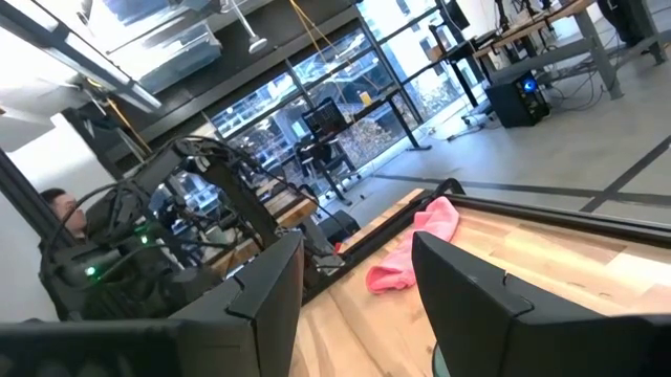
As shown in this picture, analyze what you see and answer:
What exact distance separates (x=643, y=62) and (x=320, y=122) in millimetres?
3379

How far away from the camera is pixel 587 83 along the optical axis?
336.1 cm

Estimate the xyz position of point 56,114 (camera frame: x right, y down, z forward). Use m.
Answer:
(-3.056, -0.795, 3.717)

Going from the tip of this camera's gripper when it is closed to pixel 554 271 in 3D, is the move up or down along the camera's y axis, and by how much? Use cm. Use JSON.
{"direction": "down", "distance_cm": 9.6}

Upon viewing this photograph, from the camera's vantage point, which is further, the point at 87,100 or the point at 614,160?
the point at 87,100

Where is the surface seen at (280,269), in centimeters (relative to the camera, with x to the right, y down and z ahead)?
(-1.2, 1.8, 7.6)

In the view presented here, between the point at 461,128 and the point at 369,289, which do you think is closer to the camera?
the point at 369,289

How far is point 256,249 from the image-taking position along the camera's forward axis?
1796 mm

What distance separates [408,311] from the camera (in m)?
0.560

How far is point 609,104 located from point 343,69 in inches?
116.46

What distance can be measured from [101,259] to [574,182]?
2.447m

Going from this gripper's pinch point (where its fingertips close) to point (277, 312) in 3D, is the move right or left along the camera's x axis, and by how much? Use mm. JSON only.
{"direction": "left", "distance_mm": 22}

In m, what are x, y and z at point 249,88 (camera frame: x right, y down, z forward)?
(-1.117, -1.295, 4.482)

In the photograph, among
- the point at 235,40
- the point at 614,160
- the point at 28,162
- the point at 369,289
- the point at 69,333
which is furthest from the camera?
the point at 235,40

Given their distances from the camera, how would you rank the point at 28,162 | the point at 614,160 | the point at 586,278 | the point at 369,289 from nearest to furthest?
the point at 586,278
the point at 369,289
the point at 614,160
the point at 28,162

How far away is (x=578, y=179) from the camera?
2.113 metres

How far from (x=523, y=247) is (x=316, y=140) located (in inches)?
164.91

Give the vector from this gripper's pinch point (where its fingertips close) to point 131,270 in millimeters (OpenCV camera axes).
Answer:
(-294, 99, 365)

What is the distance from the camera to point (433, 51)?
4687mm

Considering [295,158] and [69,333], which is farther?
[295,158]

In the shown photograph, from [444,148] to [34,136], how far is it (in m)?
4.604

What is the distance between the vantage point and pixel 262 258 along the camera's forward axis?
8.3 cm

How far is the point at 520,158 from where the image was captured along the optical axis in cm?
283.1

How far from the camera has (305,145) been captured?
4.643 metres

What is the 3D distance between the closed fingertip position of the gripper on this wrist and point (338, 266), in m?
0.735

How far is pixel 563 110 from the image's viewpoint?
126.07 inches

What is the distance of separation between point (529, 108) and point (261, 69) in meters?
3.179
